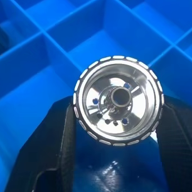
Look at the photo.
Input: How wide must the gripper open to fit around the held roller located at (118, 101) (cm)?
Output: 3.8 centimeters
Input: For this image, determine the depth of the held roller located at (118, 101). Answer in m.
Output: 0.095 meters
